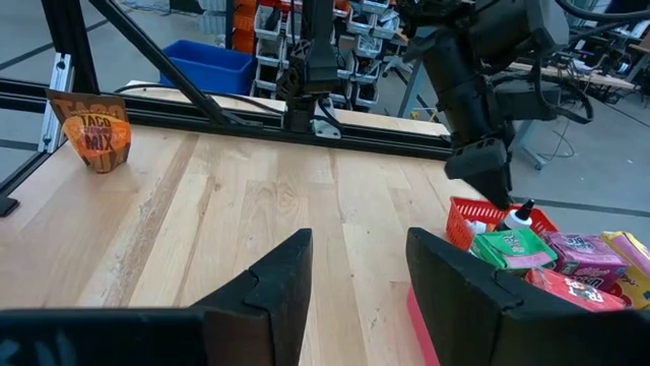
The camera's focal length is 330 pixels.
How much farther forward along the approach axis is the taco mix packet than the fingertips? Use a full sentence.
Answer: The forward offset of the taco mix packet from the gripper's fingertips along the approach axis is 12.5 inches.
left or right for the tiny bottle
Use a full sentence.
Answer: To bring the tool in line with the tiny bottle, nudge it right.
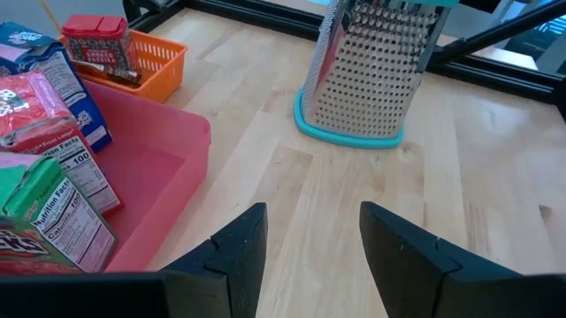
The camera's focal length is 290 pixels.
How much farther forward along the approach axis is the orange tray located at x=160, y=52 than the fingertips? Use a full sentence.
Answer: The forward offset of the orange tray located at x=160, y=52 from the gripper's fingertips along the approach axis is 12.8 inches.
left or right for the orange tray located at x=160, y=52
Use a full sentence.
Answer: To bring the tool in line with the orange tray located at x=160, y=52, nudge it left.
